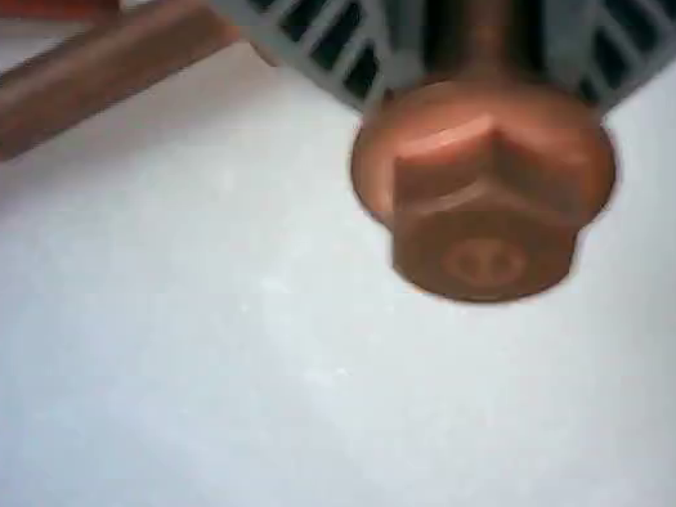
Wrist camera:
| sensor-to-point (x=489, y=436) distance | 21.8 centimetres |
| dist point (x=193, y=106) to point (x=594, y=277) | 14.2 centimetres |
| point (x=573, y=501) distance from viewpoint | 22.4 centimetres |
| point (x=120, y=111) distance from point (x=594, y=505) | 22.3 centimetres |
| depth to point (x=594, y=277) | 19.5 centimetres |
